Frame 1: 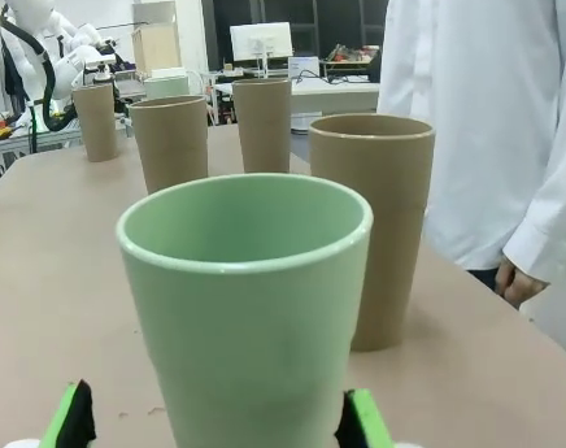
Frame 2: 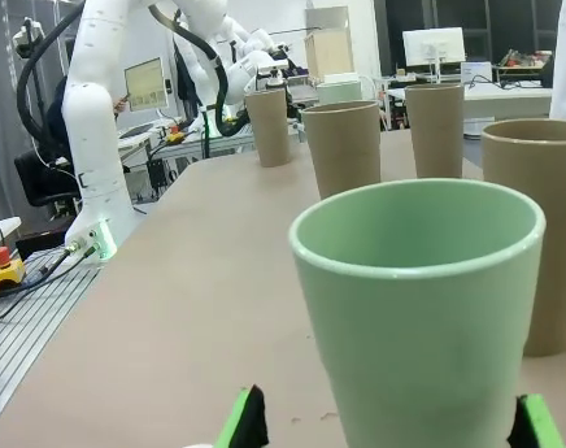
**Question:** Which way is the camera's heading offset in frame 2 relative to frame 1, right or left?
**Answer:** Left.

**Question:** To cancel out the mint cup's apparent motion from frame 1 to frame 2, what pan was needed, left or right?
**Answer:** Right.

